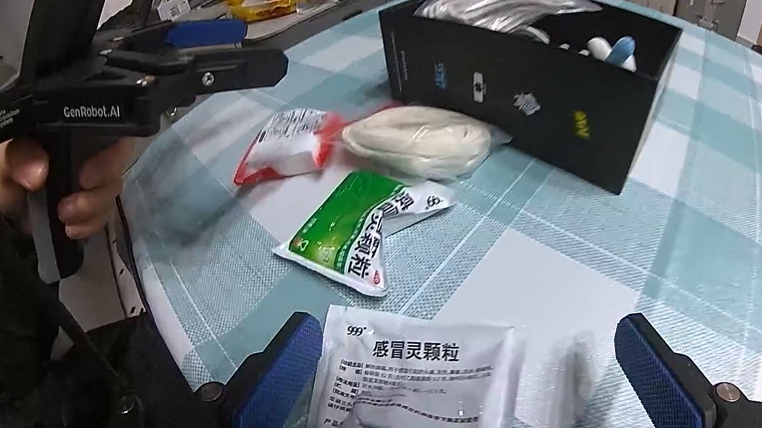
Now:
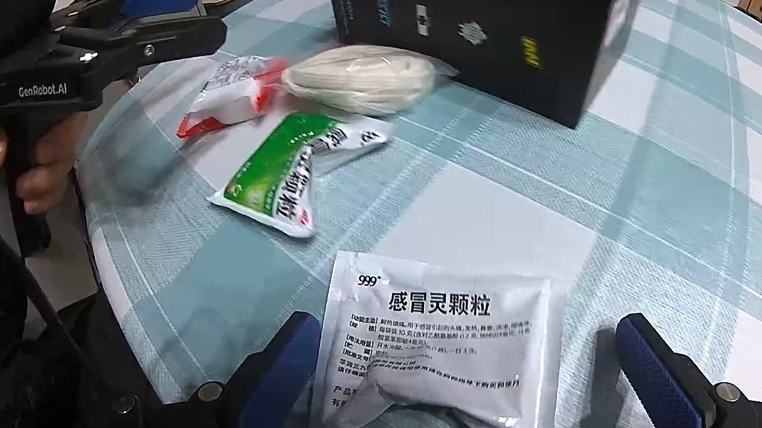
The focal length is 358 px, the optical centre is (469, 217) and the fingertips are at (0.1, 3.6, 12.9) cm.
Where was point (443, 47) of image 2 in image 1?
[494, 111]
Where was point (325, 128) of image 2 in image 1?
[392, 192]
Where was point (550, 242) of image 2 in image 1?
[597, 303]
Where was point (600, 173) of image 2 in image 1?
[641, 237]
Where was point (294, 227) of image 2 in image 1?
[366, 286]
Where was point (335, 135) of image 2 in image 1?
[403, 200]
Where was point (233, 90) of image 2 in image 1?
[293, 143]
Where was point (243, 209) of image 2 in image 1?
[311, 264]
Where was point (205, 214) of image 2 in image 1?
[268, 264]
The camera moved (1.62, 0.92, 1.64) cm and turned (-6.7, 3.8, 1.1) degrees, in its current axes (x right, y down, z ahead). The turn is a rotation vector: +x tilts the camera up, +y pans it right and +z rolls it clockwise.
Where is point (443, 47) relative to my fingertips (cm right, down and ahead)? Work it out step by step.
In image 1: (494, 111)
Lens distortion: too large to triangulate
Depth by eye ≈ 17.9 cm
Right of the camera ≈ -1.4 cm
Down from the camera ≈ -9.3 cm
Offset = (right, down, depth) - fingertips = (-1.4, -9.3, 17.9) - (0.1, 3.6, 12.9) = (-1.5, -12.9, 5.0) cm
Between the fingers? no
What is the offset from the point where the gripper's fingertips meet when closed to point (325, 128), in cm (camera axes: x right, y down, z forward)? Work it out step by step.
In image 1: (392, 192)
Lens distortion: too large to triangulate
Depth by eye ≈ 15.2 cm
Right of the camera ≈ -6.6 cm
Down from the camera ≈ -4.1 cm
Offset = (right, down, depth) - fingertips = (-6.6, -4.1, 15.2) - (0.1, 3.6, 12.9) = (-6.7, -7.7, 2.3) cm
Between the fingers? no
